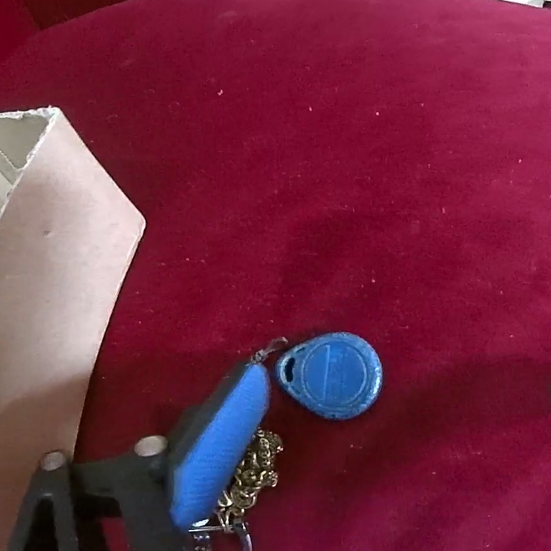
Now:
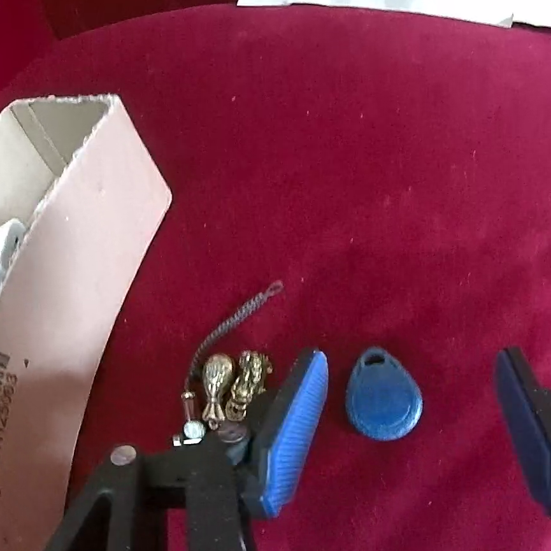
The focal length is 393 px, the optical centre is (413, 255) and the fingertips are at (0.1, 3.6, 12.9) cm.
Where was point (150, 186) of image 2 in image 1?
[111, 207]
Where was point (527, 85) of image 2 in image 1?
out of view
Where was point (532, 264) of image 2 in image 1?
out of view
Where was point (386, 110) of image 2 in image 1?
[402, 101]
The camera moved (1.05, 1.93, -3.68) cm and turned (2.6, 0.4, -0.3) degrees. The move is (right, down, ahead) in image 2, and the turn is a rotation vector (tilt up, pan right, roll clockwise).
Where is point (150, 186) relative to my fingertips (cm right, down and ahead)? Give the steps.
Match in image 1: (111, 207)
Lens distortion: too large to triangulate
Estimated depth: about 14.8 cm
Right of the camera: about -12.0 cm
Down from the camera: about -3.1 cm
From the fingertips = (right, down, depth) - fingertips = (-12.0, -3.1, 14.8) - (0.1, 3.6, 12.9) = (-12.1, -6.7, 1.9) cm
Is that point where the fingertips would close? no
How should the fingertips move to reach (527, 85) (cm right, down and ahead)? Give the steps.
Match in image 1: out of view, so can't triangulate
Estimated depth: about 22.3 cm
Right of the camera: about 7.1 cm
Down from the camera: about -10.6 cm
From the fingertips = (right, down, depth) - fingertips = (7.1, -10.6, 22.3) - (0.1, 3.6, 12.9) = (7.0, -14.2, 9.4) cm
Is that point where the fingertips would close? no
